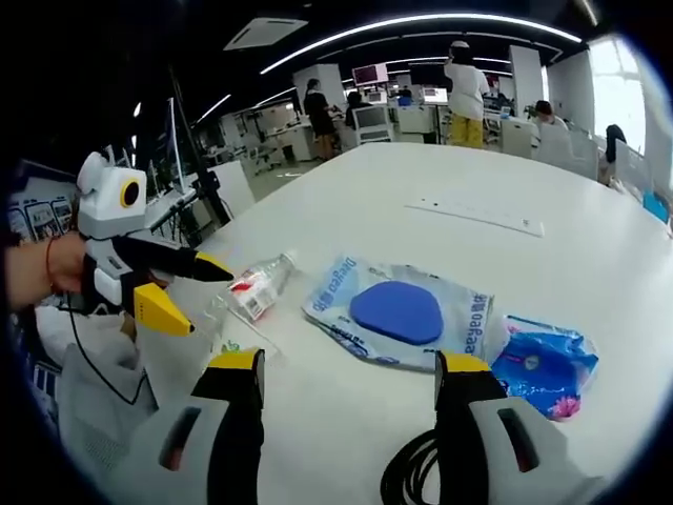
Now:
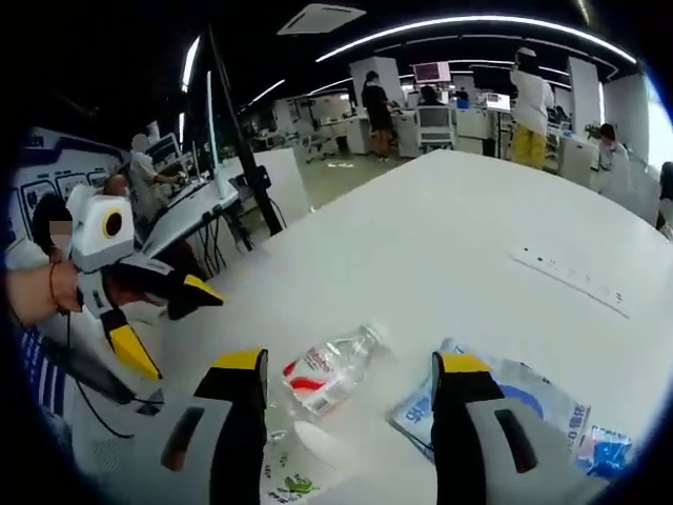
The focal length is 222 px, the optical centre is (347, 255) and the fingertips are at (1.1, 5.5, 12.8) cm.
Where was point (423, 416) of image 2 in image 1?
[327, 307]
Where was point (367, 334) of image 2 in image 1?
[284, 258]
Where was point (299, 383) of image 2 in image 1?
[236, 287]
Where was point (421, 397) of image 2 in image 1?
[323, 292]
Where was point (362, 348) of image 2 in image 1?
[280, 266]
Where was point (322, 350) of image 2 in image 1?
[253, 269]
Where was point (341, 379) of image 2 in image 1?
[266, 286]
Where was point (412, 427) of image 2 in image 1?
[319, 315]
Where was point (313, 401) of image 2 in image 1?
[246, 299]
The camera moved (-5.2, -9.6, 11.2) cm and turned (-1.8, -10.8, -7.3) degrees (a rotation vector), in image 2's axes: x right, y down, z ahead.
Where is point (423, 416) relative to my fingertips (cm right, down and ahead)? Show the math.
Match in image 1: (327, 307)
Lens distortion: too large to triangulate
Depth by eye ≈ 15.9 cm
Right of the camera ≈ 7.1 cm
Down from the camera ≈ 15.1 cm
Offset = (right, down, depth) - fingertips = (7.1, 15.1, 15.9) - (1.1, 5.5, 12.8) = (6.0, 9.6, 3.1) cm
If I closed now, would that point be between the fingertips? no
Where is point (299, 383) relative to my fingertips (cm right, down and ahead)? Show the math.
Match in image 1: (236, 287)
Lens distortion: too large to triangulate
Depth by eye ≈ 17.1 cm
Right of the camera ≈ -4.3 cm
Down from the camera ≈ 11.4 cm
Offset = (right, down, depth) - fingertips = (-4.3, 11.4, 17.1) - (1.1, 5.5, 12.8) = (-5.4, 5.9, 4.3) cm
If I closed now, would that point be between the fingertips? no
